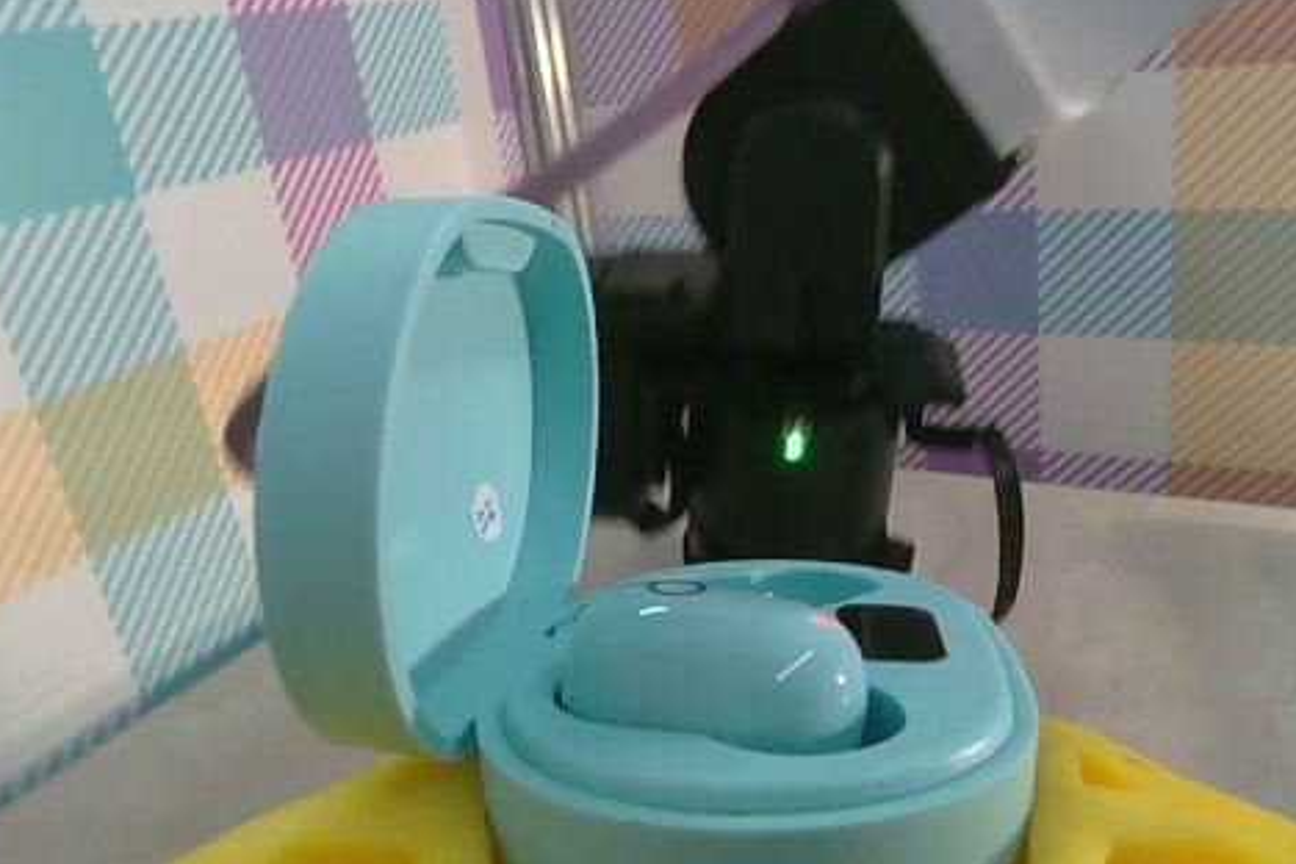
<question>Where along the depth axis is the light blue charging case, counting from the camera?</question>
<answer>5.8 cm</answer>
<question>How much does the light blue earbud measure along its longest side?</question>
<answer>2.0 cm</answer>
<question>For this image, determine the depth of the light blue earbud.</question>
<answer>6.7 cm</answer>
